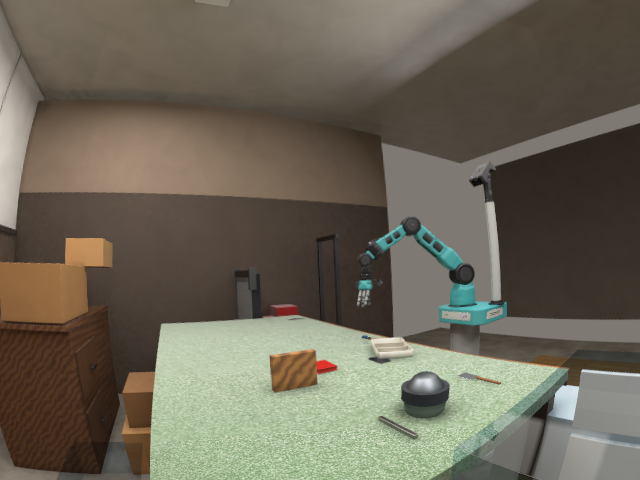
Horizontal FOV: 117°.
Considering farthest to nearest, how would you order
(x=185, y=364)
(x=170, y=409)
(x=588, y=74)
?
(x=588, y=74) > (x=185, y=364) > (x=170, y=409)

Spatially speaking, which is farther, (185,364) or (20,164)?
(20,164)

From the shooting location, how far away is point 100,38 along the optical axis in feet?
5.617

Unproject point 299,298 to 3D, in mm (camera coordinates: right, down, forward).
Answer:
(-215, 615, 3242)

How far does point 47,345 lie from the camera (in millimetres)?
1090

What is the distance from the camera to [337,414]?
71.7 cm

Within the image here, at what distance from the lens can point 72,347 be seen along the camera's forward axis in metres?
1.175

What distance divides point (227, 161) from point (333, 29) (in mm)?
1652

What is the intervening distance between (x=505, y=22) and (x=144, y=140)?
3432mm

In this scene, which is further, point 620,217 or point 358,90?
point 620,217

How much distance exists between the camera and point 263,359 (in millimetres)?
1263

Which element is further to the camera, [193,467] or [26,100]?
[26,100]

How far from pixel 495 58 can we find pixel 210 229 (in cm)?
322.1

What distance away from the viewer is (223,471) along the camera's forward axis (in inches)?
17.82

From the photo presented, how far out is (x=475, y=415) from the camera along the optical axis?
0.607 metres

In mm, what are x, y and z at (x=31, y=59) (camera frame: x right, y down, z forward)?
(-2570, -1608, 1587)

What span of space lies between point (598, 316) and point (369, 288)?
4.822m

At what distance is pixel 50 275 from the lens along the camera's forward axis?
114.5 cm

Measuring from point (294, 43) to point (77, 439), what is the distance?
315.1 cm

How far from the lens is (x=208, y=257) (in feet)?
9.358

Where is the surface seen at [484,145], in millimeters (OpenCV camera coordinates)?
(2698, -1550, 4483)

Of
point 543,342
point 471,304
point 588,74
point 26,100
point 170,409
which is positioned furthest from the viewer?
point 543,342

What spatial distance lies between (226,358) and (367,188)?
9.727 ft
